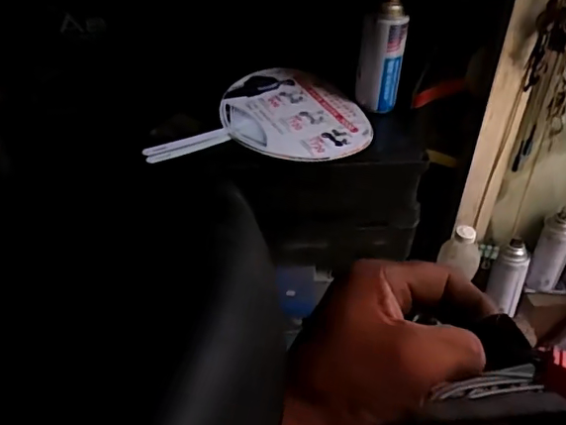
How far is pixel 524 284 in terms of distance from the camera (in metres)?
1.007

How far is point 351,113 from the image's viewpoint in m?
0.841

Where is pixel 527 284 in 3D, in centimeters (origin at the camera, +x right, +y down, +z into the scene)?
(44.8, 13.2, 100.7)

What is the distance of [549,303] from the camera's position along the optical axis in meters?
1.021

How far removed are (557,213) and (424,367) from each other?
31.81 inches

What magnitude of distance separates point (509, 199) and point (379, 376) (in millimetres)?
766

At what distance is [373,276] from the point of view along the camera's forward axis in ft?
0.973

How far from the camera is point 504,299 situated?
0.992 m

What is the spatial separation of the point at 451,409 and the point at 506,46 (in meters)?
0.577

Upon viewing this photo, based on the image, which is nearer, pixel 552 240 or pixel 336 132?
pixel 336 132

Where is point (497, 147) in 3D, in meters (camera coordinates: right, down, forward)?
(0.332, -0.101, 0.858)

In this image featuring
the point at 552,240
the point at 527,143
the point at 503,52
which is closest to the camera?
the point at 503,52

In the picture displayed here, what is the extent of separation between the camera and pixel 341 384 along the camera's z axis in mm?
260

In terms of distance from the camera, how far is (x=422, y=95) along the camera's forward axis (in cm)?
85.5

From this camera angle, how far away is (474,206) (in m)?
0.914

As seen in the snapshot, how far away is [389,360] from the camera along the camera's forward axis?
0.253 metres

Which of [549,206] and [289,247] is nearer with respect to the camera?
[289,247]

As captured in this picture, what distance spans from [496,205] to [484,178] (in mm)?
88

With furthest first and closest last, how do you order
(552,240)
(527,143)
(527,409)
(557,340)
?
(557,340), (552,240), (527,143), (527,409)

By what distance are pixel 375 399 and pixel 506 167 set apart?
717 mm

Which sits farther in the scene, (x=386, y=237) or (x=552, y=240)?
(x=552, y=240)

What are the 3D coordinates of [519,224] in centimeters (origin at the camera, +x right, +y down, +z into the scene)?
(43.6, 2.2, 101.7)

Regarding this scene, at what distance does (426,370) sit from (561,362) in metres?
0.070
